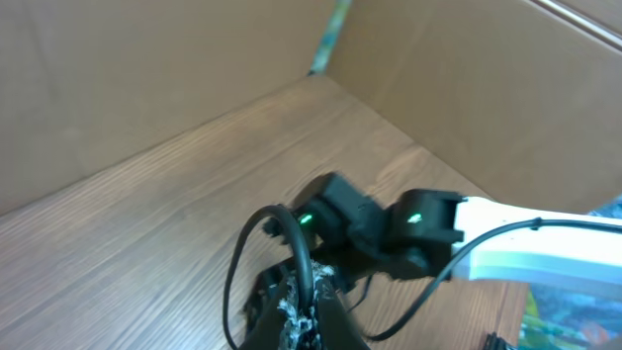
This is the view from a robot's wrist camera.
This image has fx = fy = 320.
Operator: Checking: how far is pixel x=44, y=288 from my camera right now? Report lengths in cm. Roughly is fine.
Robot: approx. 45 centimetres
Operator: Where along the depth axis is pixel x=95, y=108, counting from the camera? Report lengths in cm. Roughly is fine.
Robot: approx. 50 centimetres
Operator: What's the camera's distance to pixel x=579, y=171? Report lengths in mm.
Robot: approx. 764 millimetres
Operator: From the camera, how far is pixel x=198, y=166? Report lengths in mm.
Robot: approx. 671 millimetres
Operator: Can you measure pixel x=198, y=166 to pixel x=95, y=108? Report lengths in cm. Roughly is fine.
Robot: approx. 22 centimetres
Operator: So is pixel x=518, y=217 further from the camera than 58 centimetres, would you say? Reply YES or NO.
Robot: NO
